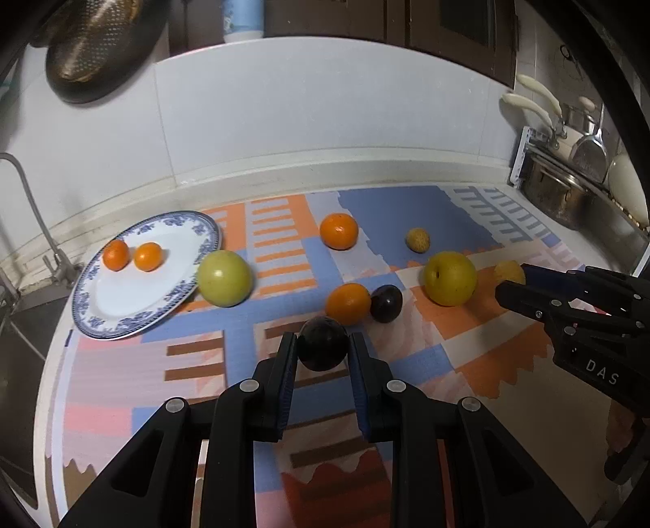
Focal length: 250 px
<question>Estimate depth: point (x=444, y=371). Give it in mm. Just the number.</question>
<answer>161</answer>
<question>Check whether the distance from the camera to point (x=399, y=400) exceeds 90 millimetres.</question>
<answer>no</answer>
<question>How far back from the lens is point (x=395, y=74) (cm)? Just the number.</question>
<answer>28.2</answer>
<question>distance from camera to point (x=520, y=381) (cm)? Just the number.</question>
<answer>14.3</answer>
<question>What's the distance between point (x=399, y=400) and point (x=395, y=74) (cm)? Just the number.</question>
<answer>42.3</answer>
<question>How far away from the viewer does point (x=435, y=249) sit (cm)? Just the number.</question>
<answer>26.7</answer>
